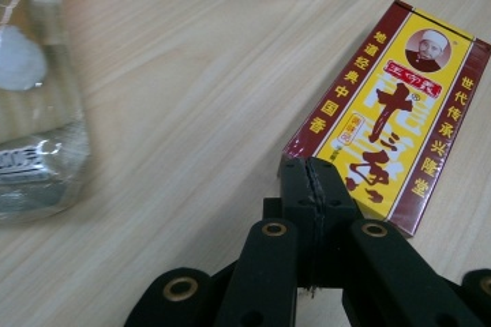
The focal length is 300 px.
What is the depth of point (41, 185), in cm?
11.4
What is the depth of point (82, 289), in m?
0.111
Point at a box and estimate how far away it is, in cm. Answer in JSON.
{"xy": [392, 116], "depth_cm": 13.8}
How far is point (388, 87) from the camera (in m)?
0.144
